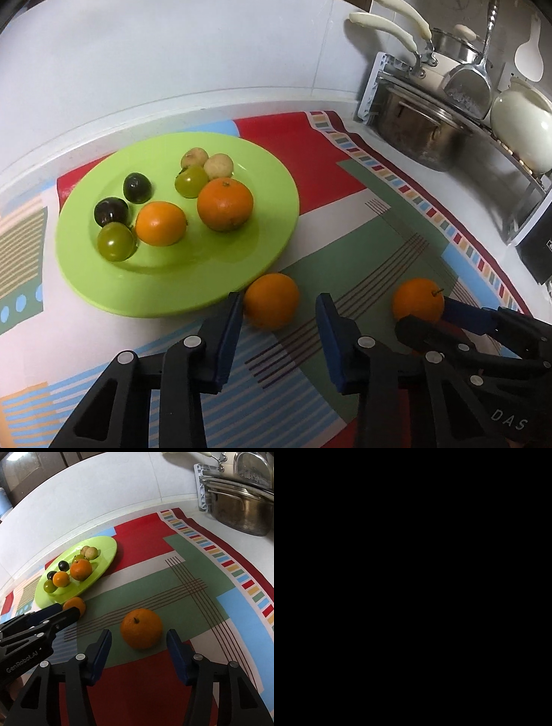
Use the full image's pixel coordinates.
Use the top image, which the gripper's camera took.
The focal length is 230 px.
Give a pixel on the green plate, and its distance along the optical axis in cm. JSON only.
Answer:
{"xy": [94, 270], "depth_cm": 12.0}

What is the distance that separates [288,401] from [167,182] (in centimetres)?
20.7

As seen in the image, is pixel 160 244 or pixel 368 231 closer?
pixel 160 244

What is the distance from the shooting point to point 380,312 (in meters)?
0.147

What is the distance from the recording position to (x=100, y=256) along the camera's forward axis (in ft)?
0.433

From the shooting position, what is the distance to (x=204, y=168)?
0.659ft

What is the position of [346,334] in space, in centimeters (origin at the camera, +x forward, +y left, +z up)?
(8.0, -2.8, -4.3)

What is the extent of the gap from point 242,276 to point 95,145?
235 millimetres

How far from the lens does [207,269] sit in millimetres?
139

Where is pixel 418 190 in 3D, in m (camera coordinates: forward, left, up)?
(0.283, -0.204, 0.052)

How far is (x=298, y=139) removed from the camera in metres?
0.307

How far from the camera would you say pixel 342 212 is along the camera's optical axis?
218 millimetres

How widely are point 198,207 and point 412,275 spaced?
0.609 feet

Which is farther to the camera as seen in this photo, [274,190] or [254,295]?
[274,190]

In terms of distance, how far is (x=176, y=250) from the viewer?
15.5 centimetres

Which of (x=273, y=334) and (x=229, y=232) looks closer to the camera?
(x=273, y=334)

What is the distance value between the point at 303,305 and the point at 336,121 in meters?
0.331

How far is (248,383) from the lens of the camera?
4.16 inches
